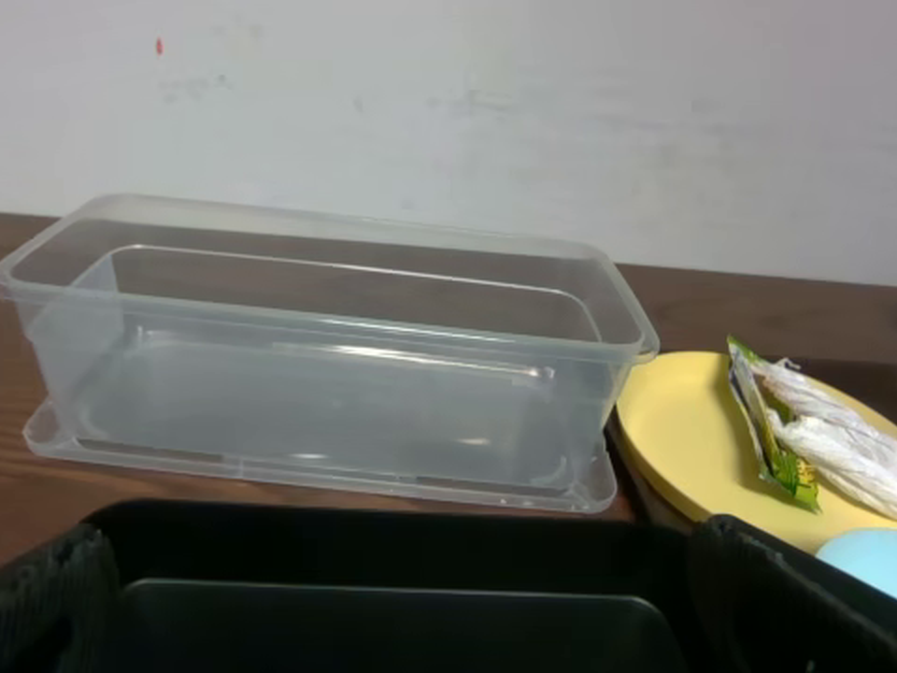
Question: In a straight line, how far is the black tray seen at column 182, row 586 from the fingertips?
Answer: approximately 208 millimeters

Question: In a straight line, how far is the plate seen at column 688, row 449 from the fingertips?
Answer: approximately 337 millimeters

